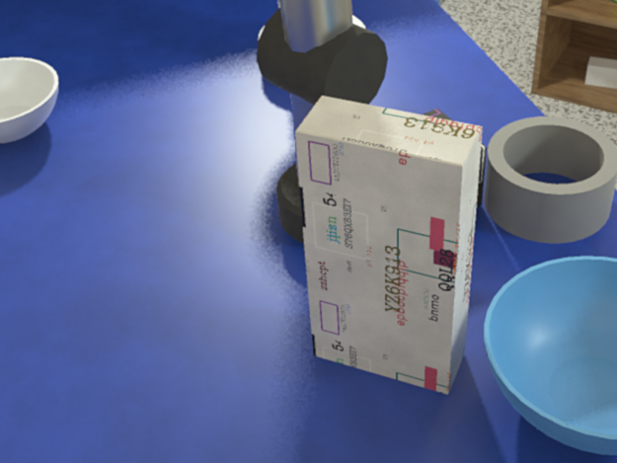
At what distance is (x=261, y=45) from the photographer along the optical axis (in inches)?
25.55

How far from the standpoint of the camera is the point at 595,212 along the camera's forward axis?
27.57 inches

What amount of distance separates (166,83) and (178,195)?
177 mm

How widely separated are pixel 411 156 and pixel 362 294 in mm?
118

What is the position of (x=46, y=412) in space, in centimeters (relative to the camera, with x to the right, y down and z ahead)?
(-17.1, 11.8, 61.8)

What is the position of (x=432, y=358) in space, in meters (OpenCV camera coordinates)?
(0.079, 0.080, 0.592)

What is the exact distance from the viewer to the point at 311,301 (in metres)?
0.604

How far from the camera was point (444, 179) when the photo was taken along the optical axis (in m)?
0.495

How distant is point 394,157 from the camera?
500 millimetres

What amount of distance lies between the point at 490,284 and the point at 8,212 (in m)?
0.395

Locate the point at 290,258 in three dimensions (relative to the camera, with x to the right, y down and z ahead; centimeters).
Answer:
(-1.4, 2.0, 71.5)

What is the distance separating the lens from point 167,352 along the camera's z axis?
0.651 metres

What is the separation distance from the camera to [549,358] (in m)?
0.620

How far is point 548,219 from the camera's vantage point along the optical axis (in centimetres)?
69.6

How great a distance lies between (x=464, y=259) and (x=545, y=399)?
11.7 cm

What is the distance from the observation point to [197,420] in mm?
606
